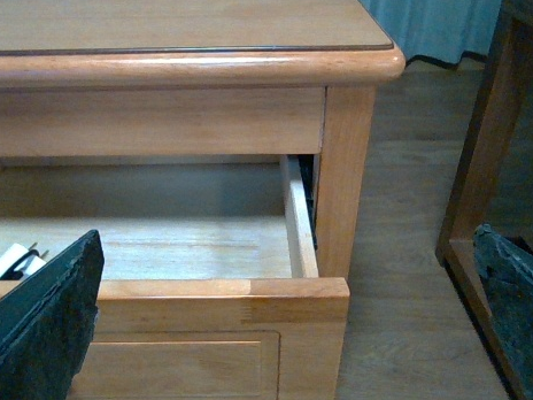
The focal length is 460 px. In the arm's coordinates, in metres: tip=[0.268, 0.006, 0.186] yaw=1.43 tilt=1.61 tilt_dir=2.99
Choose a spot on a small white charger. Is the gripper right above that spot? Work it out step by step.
Small white charger: pixel (9, 261)
Spot straight below the gripper: (278, 357)
Gap right in the image ≈ -0.208 m
Gap up in the image ≈ 0.209 m
Image right, in the arm's axes = (cos(yaw), sin(yaw)) = (cos(1.43), sin(1.43)) = (0.140, 0.990)
Image up, in the arm's axes = (-sin(yaw), cos(yaw)) = (-0.990, 0.140)
Move = gap right * image right + gap up * image up = -0.208 * (0.140, 0.990) + 0.209 * (-0.990, 0.140) = (-0.236, -0.177) m
Target = tip + move = (0.268, 0.006) + (-0.236, -0.177) = (0.032, -0.171) m
Distance to move = sqrt((-0.236)^2 + (-0.177)^2) = 0.295 m
Lined up (within 0.02 m)? 0.295 >= 0.02, so no
